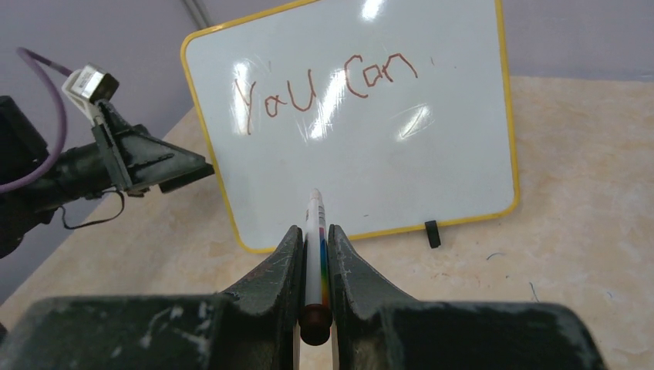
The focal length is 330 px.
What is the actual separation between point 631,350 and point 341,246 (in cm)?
35.1

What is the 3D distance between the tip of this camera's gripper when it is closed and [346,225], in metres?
0.267

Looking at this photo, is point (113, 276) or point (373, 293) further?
point (113, 276)

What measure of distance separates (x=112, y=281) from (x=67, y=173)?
0.231 metres

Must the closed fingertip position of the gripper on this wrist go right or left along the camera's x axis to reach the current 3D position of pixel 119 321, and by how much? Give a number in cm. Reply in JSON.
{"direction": "left", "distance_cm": 1.6}

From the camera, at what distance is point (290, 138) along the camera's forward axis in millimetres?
396

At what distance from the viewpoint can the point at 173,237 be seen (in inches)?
21.28

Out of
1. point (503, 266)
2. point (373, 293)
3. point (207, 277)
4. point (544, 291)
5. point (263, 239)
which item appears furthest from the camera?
point (207, 277)

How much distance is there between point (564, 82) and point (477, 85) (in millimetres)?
279

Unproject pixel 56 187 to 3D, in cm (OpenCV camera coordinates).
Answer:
(-29.5, 0.0, 35.9)

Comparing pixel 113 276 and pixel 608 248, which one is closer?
pixel 608 248

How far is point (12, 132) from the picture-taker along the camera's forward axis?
1.071ft

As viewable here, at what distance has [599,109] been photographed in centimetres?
46.9

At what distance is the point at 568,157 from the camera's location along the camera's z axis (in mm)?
436

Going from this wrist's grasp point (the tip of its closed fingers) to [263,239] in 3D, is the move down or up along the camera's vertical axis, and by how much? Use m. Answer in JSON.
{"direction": "down", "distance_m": 0.047}

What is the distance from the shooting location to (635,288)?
1.072 feet

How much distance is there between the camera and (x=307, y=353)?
1.221 ft

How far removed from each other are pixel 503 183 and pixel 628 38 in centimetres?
31.4

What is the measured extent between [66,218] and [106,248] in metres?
0.162

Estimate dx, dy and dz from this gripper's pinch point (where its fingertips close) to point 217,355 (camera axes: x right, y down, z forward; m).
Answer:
(-0.008, -0.002, -0.113)

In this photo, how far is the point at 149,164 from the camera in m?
0.394

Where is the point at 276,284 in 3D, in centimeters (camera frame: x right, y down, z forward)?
(-1.3, 2.4, 8.2)

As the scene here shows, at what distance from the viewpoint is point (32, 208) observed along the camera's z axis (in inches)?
13.60

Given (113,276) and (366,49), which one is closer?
(366,49)

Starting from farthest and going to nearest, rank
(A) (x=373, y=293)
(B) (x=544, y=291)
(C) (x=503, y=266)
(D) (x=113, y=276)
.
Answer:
(D) (x=113, y=276)
(C) (x=503, y=266)
(B) (x=544, y=291)
(A) (x=373, y=293)

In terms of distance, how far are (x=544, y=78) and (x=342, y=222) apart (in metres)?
0.419

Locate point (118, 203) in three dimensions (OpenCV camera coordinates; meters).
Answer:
(-0.400, 0.032, 0.633)
